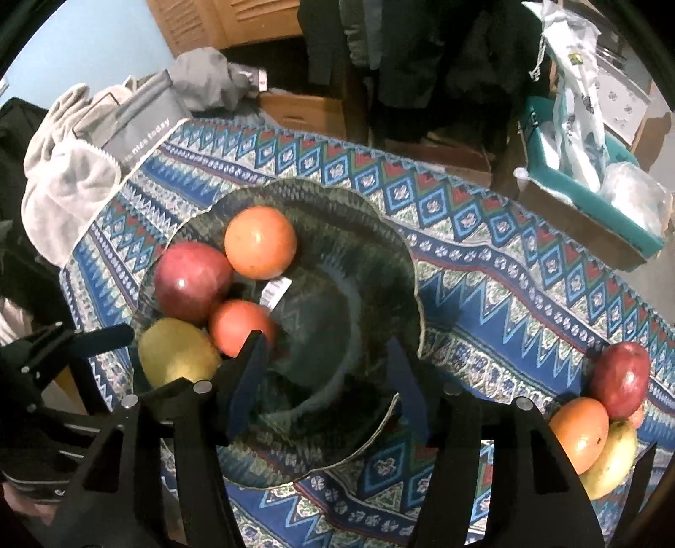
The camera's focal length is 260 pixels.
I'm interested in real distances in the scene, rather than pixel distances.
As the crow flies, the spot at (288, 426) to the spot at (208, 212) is 20.5 cm.
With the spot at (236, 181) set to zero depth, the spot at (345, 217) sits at -9.6 cm.
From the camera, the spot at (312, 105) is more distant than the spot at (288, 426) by 47.7 cm.
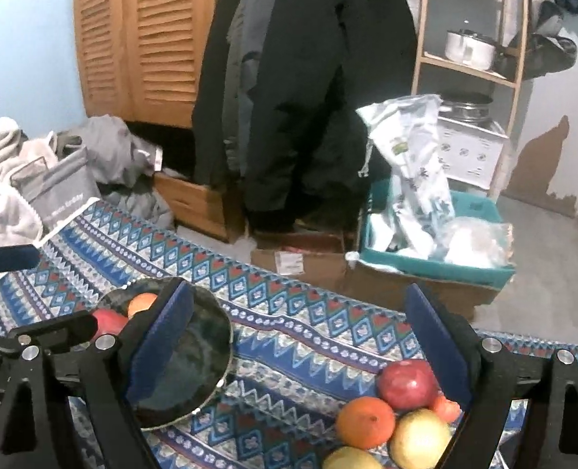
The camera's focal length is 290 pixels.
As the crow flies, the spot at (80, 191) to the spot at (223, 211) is 47.1 cm.
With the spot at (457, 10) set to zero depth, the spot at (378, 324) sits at -25.2 cm.
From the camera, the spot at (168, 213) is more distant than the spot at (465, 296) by 48.4 cm.
